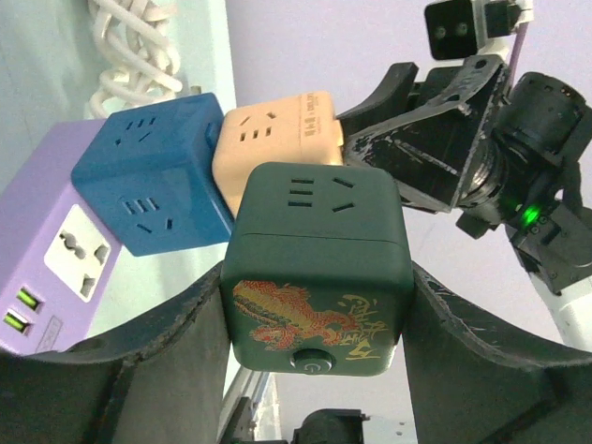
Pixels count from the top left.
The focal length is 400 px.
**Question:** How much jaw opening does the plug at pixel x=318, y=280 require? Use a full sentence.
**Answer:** The breadth of the plug at pixel x=318, y=280 is about 53 mm.

